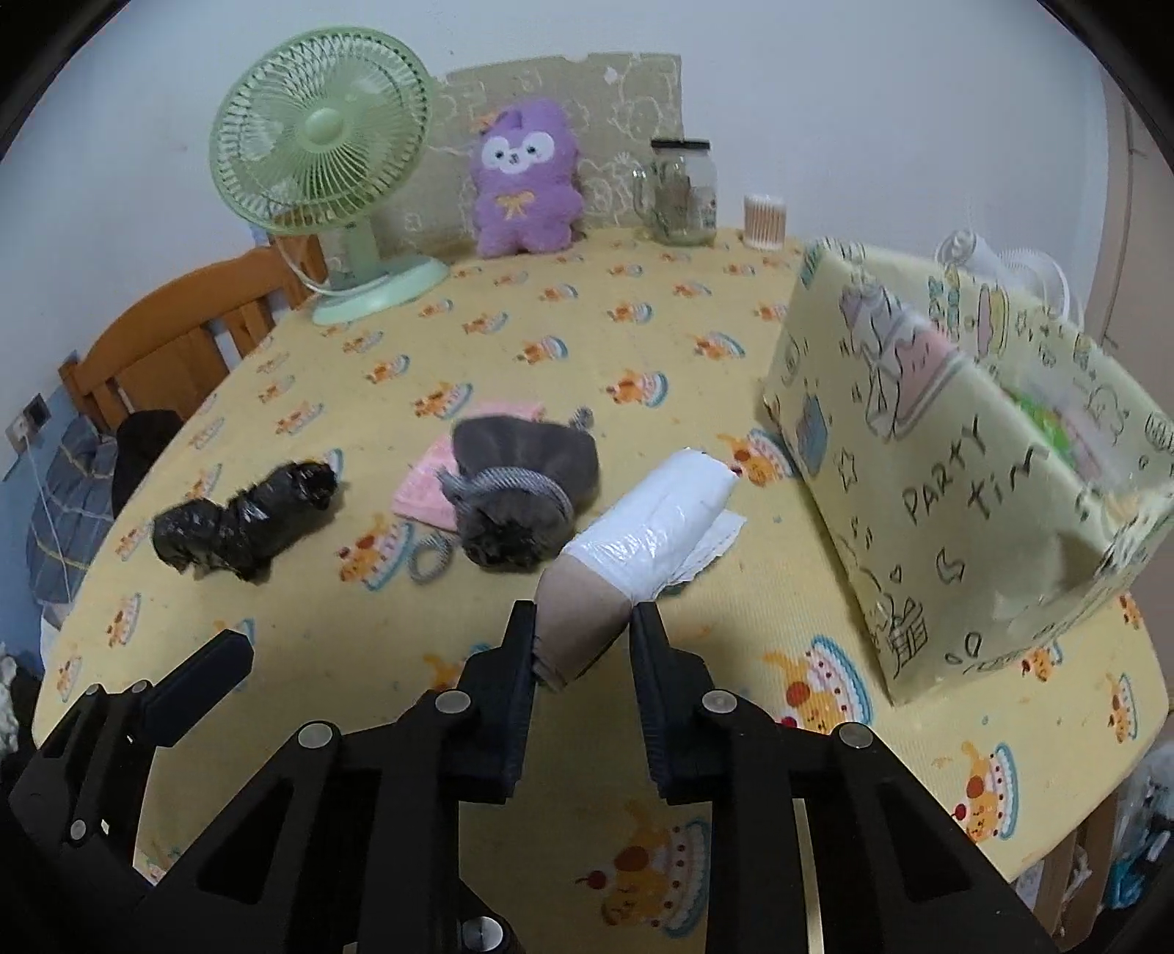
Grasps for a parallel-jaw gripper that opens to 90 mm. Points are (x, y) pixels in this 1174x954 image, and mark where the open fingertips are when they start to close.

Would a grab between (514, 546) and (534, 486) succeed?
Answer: No

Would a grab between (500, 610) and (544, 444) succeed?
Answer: Yes

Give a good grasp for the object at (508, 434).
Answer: [[433, 520], [622, 504]]

